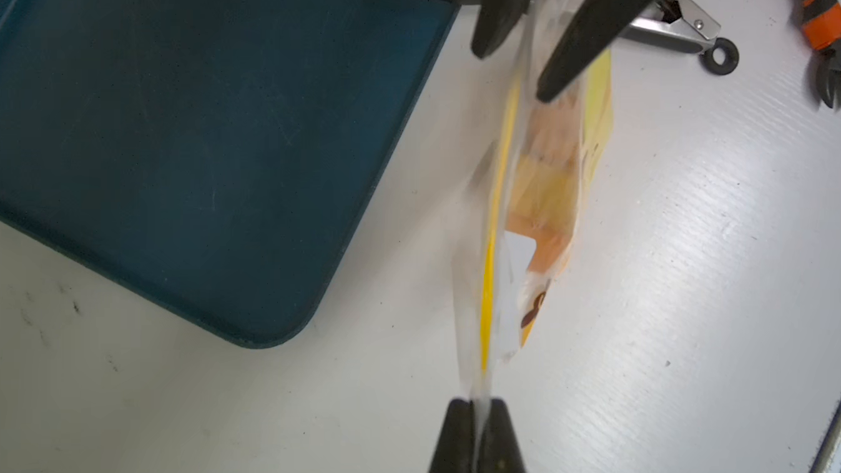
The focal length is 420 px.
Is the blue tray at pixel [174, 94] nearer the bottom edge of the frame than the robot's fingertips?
No.
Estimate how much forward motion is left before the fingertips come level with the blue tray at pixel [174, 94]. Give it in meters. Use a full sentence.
The blue tray at pixel [174, 94] lies ahead of the gripper tips, along the gripper axis, by 0.194 m.
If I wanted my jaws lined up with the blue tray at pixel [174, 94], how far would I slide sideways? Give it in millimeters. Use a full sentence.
The left-right offset of the blue tray at pixel [174, 94] with respect to the end effector is 190 mm to the left.
